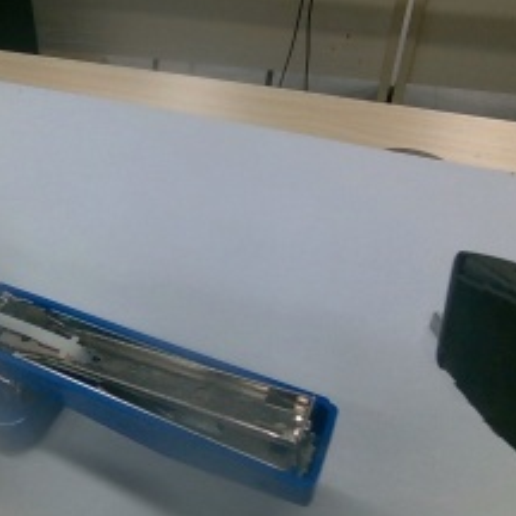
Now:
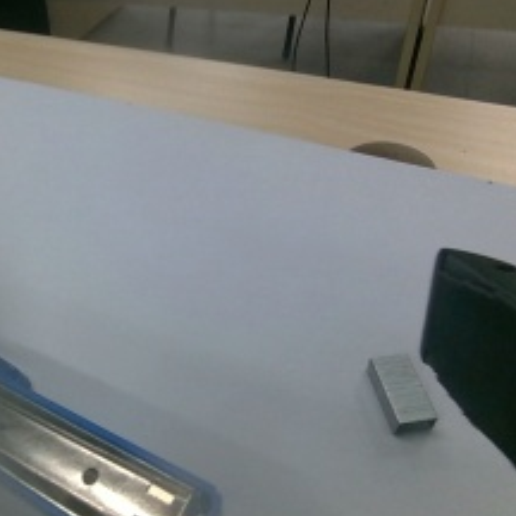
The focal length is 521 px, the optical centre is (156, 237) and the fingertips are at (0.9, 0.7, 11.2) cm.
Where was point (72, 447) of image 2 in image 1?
[175, 372]
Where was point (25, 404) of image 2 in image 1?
[117, 337]
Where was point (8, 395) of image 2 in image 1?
[97, 330]
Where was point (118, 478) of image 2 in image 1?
[230, 395]
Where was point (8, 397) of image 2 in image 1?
[98, 332]
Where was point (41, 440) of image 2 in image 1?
[142, 368]
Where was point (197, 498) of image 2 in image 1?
[314, 407]
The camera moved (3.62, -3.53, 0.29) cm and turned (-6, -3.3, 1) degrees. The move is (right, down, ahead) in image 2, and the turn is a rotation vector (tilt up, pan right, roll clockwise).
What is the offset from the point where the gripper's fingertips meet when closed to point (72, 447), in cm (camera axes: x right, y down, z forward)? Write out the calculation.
In image 1: (175, 372)
Lens distortion: small
Without the rotation = (175, 372) rotated by (6, 3.3, -1) degrees = (206, 315)
Shift in x = 206 - 72 = 134 px
Pixels from centre = 206 - 156 = 50 px
Depth = (focal length * move right - pixels from centre * move ahead) / shift = (521 * 3.62 - 50 * 0.29) / 134 = (1886.02 - 14.5) / 134 = 1871.52 / 134 = 14.0 cm
Right of the camera = (x - centre x) * depth / focal length = (72 - 156) * 14.0 / 521 = -2.3 cm
Down from the camera = (y - centre y) * depth / focal length = (447 - 237) * 14.0 / 521 = 5.6 cm
Offset = (right, down, depth) - fingertips = (-2.3, 5.6, 14.0) - (0.9, 0.7, 11.2) = (-3.2, 4.9, 2.8) cm
Between the fingers? no
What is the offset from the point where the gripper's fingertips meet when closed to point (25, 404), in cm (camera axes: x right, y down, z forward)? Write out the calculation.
In image 1: (117, 337)
Lens distortion: small
Without the rotation = (117, 337) rotated by (6, 3.3, -1) degrees = (149, 282)
Shift in x = 149 - 25 = 124 px
Pixels from centre = 149 - 156 = -7 px
Depth = (focal length * move right - pixels from centre * move ahead) / shift = (521 * 3.62 - (-7) * 0.29) / 124 = (1886.02 - (-2.03)) / 124 = 1888.05 / 124 = 15.2 cm
Right of the camera = (x - centre x) * depth / focal length = (25 - 156) * 15.2 / 521 = -3.8 cm
Down from the camera = (y - centre y) * depth / focal length = (404 - 237) * 15.2 / 521 = 4.9 cm
Offset = (right, down, depth) - fingertips = (-3.8, 4.9, 15.2) - (0.9, 0.7, 11.2) = (-4.7, 4.2, 4.0) cm
Between the fingers? no
